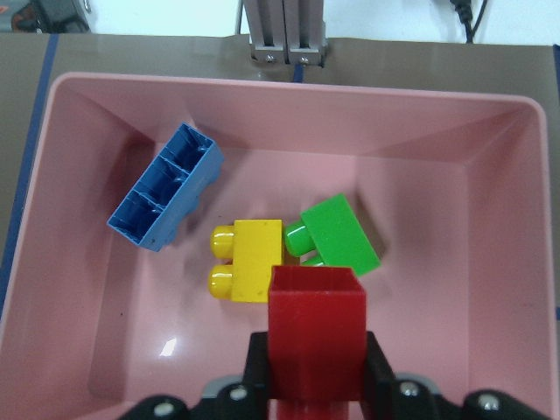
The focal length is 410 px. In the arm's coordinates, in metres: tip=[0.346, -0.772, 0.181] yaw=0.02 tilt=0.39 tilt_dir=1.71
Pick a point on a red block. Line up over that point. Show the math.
Red block: at (316, 302)
Going straight down, the gripper lands at: (311, 356)
Error right in the picture ~ 0.001 m
Error up in the picture ~ 0.019 m
Picture right, in the arm's axes = (cos(yaw), sin(yaw)) = (cos(0.02), sin(0.02)) = (1.000, 0.020)
Picture up, in the arm's axes = (-sin(yaw), cos(yaw)) = (-0.020, 1.000)
Move = error right * picture right + error up * picture up = 0.001 * (1.000, 0.020) + 0.019 * (-0.020, 1.000) = (0.001, 0.019) m
New position = tip + move = (0.346, -0.772) + (0.001, 0.019) = (0.347, -0.753) m
Distance to move = sqrt(0.001**2 + 0.019**2) = 0.019 m
Lined up before moving (within 0.02 m)? 0.019 < 0.02, so yes
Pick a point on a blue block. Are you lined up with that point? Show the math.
Blue block: at (162, 197)
Going straight down, the gripper lands at: (311, 356)
Error right in the picture ~ -0.116 m
Error up in the picture ~ 0.115 m
Picture right, in the arm's axes = (cos(yaw), sin(yaw)) = (cos(0.02), sin(0.02)) = (1.000, 0.020)
Picture up, in the arm's axes = (-sin(yaw), cos(yaw)) = (-0.020, 1.000)
Move = error right * picture right + error up * picture up = -0.116 * (1.000, 0.020) + 0.115 * (-0.020, 1.000) = (-0.118, 0.113) m
New position = tip + move = (0.346, -0.772) + (-0.118, 0.113) = (0.228, -0.659) m
Distance to move = sqrt((-0.118)**2 + 0.113**2) = 0.163 m
Lined up (within 0.02 m)? 0.163 >= 0.02, so no
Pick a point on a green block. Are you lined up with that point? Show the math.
Green block: at (329, 229)
Going straight down, the gripper lands at: (311, 356)
Error right in the picture ~ 0.018 m
Error up in the picture ~ 0.083 m
Picture right, in the arm's axes = (cos(yaw), sin(yaw)) = (cos(0.02), sin(0.02)) = (1.000, 0.020)
Picture up, in the arm's axes = (-sin(yaw), cos(yaw)) = (-0.020, 1.000)
Move = error right * picture right + error up * picture up = 0.018 * (1.000, 0.020) + 0.083 * (-0.020, 1.000) = (0.016, 0.083) m
New position = tip + move = (0.346, -0.772) + (0.016, 0.083) = (0.362, -0.689) m
Distance to move = sqrt(0.016**2 + 0.083**2) = 0.085 m
Lined up (within 0.02 m)? 0.085 >= 0.02, so no
